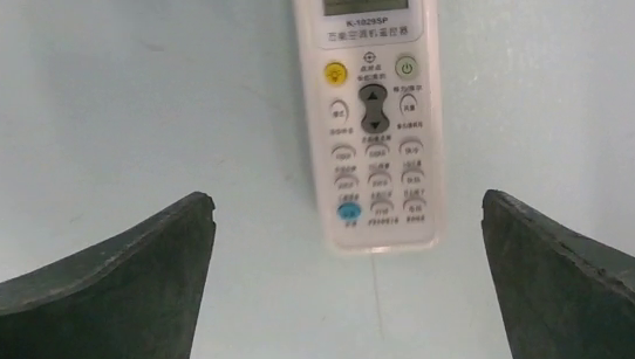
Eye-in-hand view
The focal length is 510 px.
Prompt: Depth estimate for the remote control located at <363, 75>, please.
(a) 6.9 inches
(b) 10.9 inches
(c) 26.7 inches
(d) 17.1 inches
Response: (a) 6.9 inches

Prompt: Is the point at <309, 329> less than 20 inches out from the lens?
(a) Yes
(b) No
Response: (a) Yes

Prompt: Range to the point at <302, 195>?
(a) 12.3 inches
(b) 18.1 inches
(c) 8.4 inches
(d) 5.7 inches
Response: (c) 8.4 inches

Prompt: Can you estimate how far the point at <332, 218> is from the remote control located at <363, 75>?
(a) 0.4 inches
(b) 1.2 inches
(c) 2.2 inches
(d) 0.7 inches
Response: (c) 2.2 inches

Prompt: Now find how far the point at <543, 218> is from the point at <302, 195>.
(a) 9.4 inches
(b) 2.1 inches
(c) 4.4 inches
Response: (c) 4.4 inches

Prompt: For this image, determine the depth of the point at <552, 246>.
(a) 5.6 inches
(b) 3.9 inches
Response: (b) 3.9 inches

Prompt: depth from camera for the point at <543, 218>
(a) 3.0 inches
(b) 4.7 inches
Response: (b) 4.7 inches

